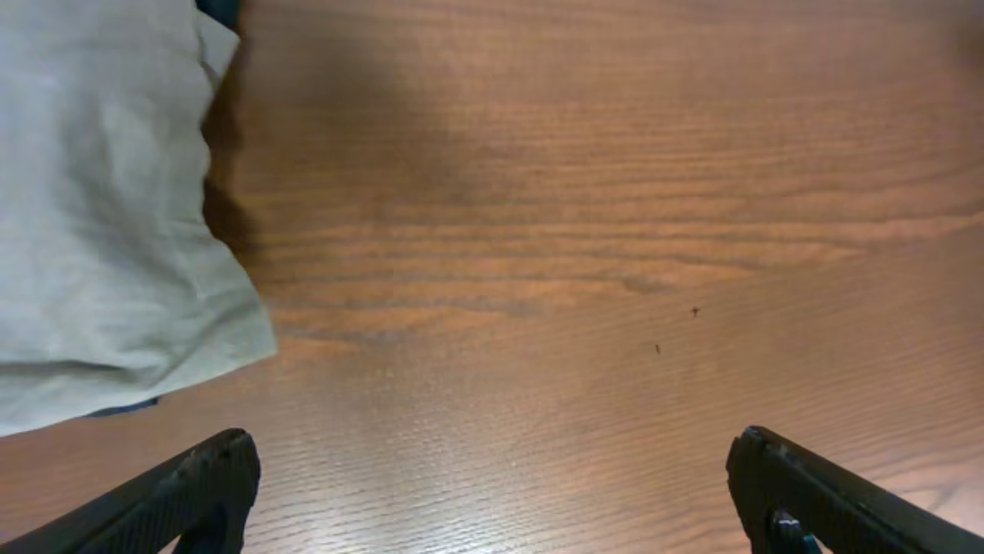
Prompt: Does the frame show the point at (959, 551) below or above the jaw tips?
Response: below

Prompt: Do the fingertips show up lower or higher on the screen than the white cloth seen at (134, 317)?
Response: lower

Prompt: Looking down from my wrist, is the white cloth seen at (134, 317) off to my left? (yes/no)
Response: yes

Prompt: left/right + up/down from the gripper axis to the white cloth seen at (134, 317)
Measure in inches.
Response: 5.2 inches to the left; 0.8 inches down

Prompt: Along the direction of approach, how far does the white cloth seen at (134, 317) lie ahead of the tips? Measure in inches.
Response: 3.3 inches

